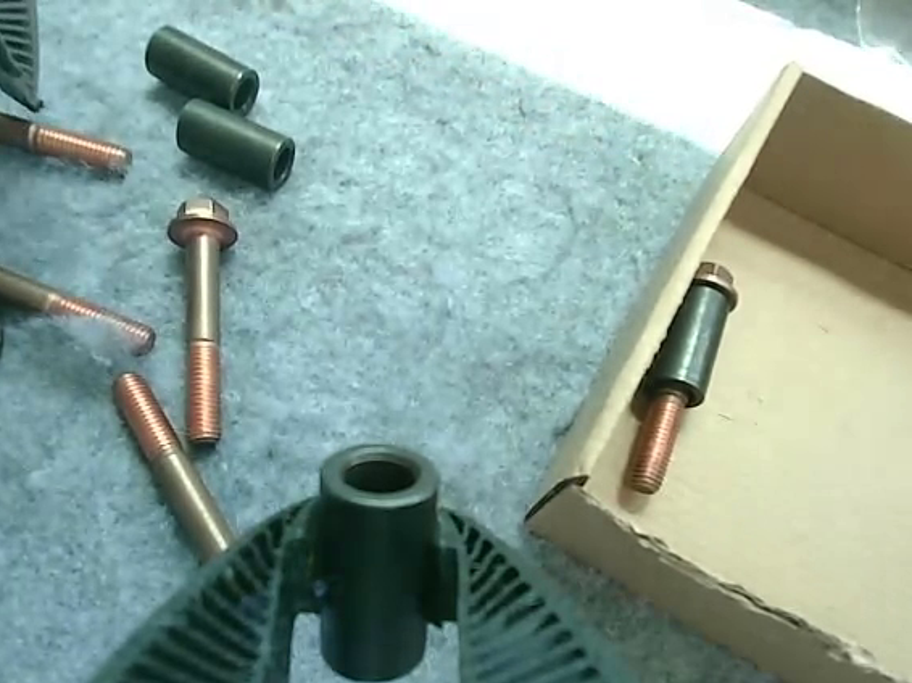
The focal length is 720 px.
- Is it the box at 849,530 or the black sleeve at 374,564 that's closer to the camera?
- the black sleeve
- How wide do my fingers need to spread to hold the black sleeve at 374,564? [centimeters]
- 2.0 cm
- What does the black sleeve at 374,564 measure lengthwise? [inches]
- 1.5 in
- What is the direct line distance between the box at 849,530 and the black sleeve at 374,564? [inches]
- 6.6 in
